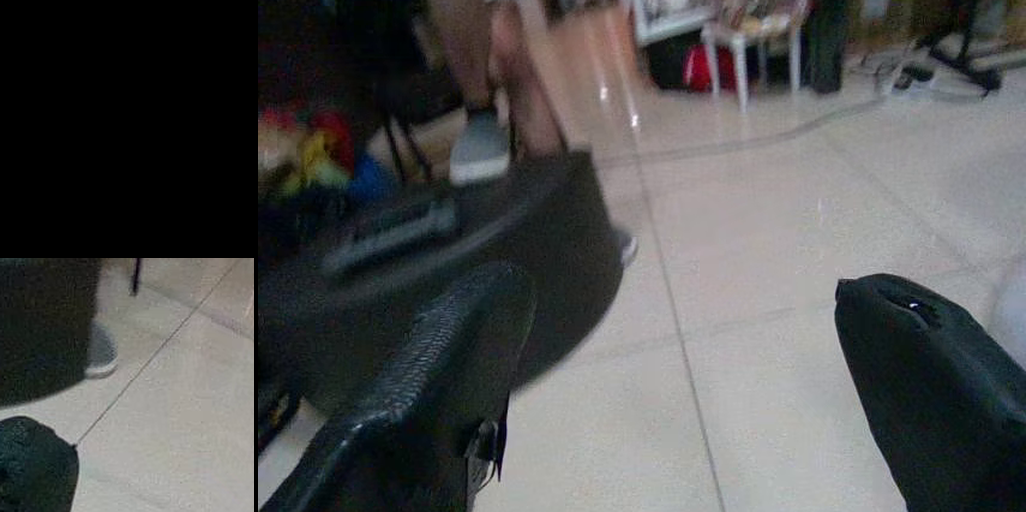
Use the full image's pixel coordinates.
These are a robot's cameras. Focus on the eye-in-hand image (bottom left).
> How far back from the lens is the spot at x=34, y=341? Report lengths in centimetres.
105.5 centimetres, roughly.
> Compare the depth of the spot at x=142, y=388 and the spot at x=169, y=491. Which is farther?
Looks like the spot at x=142, y=388.
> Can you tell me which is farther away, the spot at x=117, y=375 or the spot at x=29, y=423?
Farther: the spot at x=117, y=375
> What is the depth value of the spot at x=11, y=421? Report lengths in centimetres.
Estimated at 11.2 centimetres.
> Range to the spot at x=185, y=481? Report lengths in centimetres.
I'd say 100.8 centimetres.
